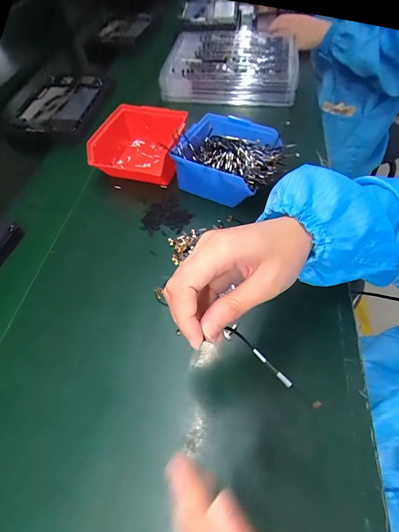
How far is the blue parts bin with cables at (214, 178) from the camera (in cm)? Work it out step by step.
Edges: (179, 188), (278, 133)
True size ≈ 17.1 cm
Size in the image = √((278 − 179)² + (188 − 133)²) = 113 px
Focal length ≈ 300 px
Depth = focal length × true size / size in the image = 300 × 17.1 / 113 = 45.4 cm
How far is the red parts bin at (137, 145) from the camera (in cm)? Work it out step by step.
Edges: (86, 147), (175, 164)
True size ≈ 14.7 cm
Size in the image = √((175 − 86)² + (164 − 147)²) = 91 px
Depth = focal length × true size / size in the image = 300 × 14.7 / 91 = 48.5 cm
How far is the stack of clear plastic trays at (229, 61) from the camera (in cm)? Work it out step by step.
Edges: (161, 69), (299, 78)
True size ≈ 31.7 cm
Size in the image = √((299 − 161)² + (78 − 69)²) = 138 px
Depth = focal length × true size / size in the image = 300 × 31.7 / 138 = 68.9 cm
